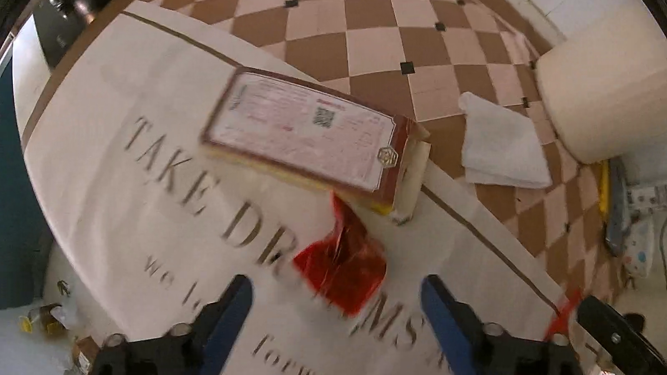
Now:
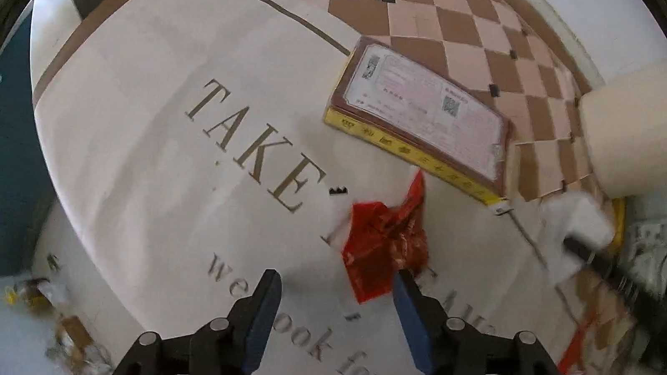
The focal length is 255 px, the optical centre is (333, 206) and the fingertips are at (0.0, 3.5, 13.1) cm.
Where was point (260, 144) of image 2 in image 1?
[171, 165]
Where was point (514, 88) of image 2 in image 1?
[437, 61]
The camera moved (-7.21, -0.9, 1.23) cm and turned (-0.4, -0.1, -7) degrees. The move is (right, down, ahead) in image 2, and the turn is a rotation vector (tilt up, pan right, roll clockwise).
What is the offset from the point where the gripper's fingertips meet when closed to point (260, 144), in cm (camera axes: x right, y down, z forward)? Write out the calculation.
Match in image 1: (171, 165)
Lens distortion: too large to triangulate
Depth ≈ 15.6 cm
Right of the camera ≈ -4.7 cm
Down from the camera ≈ -3.9 cm
Offset = (right, down, depth) - fingertips = (-4.7, -3.9, 15.6) - (0.0, 3.5, 13.1) = (-4.7, -7.4, 2.5) cm
Is that point where the fingertips would close? no
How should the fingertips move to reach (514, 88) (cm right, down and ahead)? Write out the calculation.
Match in image 1: (437, 61)
Lens distortion: too large to triangulate
Depth ≈ 20.0 cm
Right of the camera ≈ 19.5 cm
Down from the camera ≈ -12.6 cm
Offset = (right, down, depth) - fingertips = (19.5, -12.6, 20.0) - (0.0, 3.5, 13.1) = (19.5, -16.1, 6.9) cm
Is that point where the fingertips would close? no
